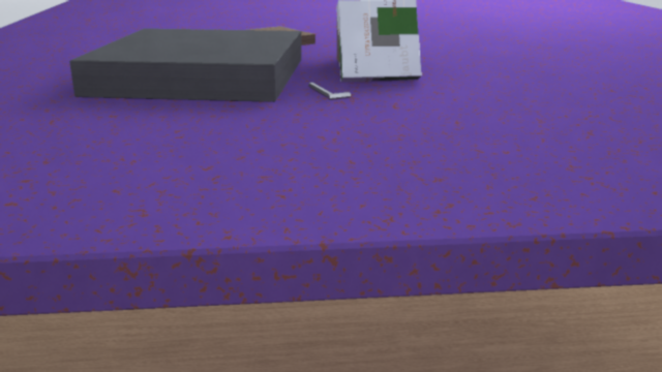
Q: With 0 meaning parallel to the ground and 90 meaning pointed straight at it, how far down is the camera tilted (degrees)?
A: around 22°
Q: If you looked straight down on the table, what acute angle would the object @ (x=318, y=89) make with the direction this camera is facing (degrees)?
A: around 24°
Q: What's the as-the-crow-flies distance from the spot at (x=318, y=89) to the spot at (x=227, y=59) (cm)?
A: around 8.0 cm
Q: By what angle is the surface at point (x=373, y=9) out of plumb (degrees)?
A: around 29°
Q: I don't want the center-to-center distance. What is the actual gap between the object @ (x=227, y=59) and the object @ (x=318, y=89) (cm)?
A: around 2.1 cm
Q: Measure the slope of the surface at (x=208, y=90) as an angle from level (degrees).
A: around 90°
